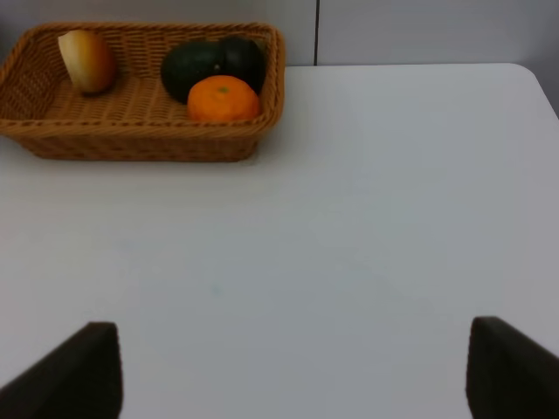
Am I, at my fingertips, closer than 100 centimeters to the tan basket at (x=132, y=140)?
Yes.

